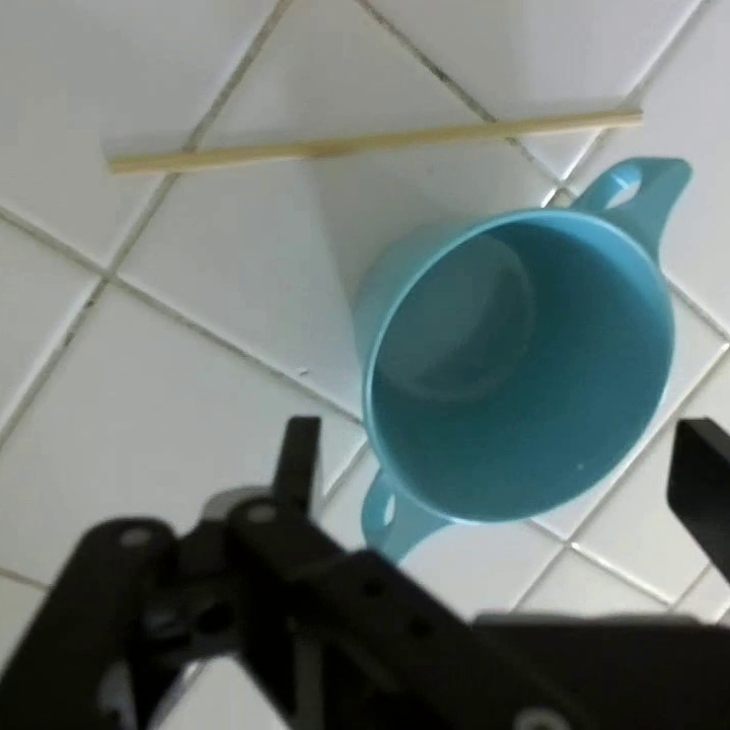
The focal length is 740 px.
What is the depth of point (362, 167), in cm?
24.4
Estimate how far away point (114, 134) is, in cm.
22.0
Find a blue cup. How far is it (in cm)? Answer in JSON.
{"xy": [514, 315], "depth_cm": 27.7}
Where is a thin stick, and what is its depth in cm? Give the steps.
Position in the image: (330, 148)
Opposite edges: (109, 168), (640, 118)
Size in pixels = √((640 - 109)² + (168 - 118)²) = 533 px
Real size ≈ 18.1 cm
Distance = focal length × real size / size in pixels = 740 × 18.1 / 533 = 25.1 cm
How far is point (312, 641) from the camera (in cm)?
9.7
